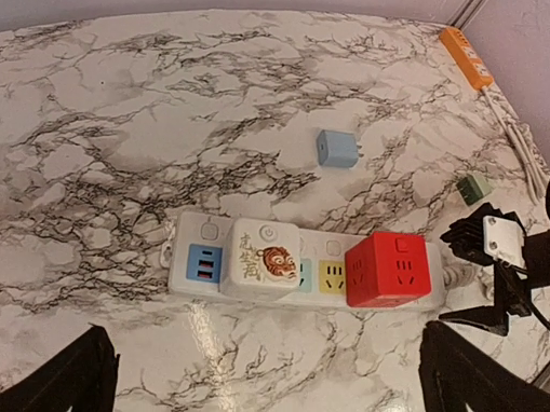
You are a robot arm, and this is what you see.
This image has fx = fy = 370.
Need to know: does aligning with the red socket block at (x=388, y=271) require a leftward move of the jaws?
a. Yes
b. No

b

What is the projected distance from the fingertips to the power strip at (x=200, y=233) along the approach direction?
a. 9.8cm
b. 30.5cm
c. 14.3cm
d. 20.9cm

d

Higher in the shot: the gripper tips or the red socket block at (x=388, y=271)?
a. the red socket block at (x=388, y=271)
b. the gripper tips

a

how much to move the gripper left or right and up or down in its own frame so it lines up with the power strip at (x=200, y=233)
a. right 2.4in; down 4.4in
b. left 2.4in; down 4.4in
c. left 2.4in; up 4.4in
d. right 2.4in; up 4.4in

b

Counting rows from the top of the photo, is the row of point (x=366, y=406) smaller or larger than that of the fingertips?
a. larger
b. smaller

a

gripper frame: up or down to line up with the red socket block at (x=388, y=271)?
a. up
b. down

b

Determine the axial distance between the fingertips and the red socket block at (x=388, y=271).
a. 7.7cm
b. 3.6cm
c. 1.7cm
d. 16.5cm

d

